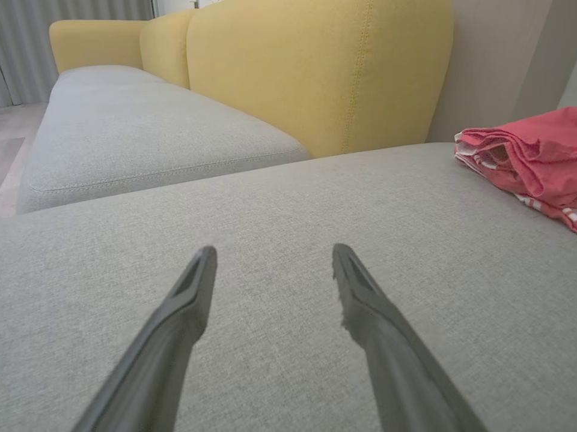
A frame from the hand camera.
Could you figure out which of the spot at (210, 396) and the yellow backrest @ (309, 72) is farther away?
=> The yellow backrest @ (309, 72).
Now find how far the spot at (109, 319) is from the yellow backrest @ (309, 72).
=> Approx. 66.2 centimeters.
Along the viewing direction, how far away is the spot at (90, 215)?
=> Approx. 27.7 centimeters.
Depth estimate for the spot at (169, 245), please.
=> Approx. 23.3 centimeters.
